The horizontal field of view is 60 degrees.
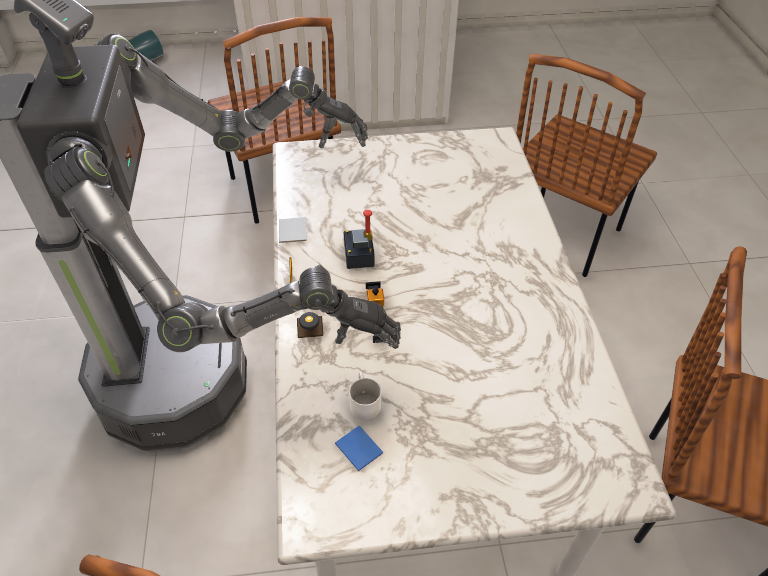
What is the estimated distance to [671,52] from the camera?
449.1 centimetres

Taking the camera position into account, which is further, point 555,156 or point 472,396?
point 555,156

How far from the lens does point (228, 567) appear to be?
7.303 feet

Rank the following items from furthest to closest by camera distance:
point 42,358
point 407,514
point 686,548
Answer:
point 42,358, point 686,548, point 407,514

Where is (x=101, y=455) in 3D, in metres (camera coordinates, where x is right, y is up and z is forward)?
(-1.053, -0.624, 2.496)

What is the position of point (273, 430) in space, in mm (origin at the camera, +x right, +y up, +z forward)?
(-424, -546, 2570)

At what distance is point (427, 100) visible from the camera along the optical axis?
12.443 feet

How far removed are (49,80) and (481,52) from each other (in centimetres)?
335.9

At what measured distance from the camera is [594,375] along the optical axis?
185.4 centimetres

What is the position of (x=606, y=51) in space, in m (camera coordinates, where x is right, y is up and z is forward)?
(1.493, 1.587, 4.496)

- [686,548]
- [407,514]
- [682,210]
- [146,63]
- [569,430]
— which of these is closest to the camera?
[407,514]

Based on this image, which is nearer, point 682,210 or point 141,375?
point 141,375

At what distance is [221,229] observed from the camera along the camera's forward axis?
10.886ft

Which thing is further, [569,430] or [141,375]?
[141,375]

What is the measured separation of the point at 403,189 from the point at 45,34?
121.5 centimetres

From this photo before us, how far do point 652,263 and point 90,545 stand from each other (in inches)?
103.66

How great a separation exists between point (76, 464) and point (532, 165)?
217.5cm

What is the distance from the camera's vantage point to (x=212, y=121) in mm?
2127

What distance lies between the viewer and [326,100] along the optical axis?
2.09 metres

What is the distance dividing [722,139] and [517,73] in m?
1.29

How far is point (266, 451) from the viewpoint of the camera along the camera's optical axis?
251.0 centimetres

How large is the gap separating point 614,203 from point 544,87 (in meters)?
1.73

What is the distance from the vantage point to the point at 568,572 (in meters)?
2.10
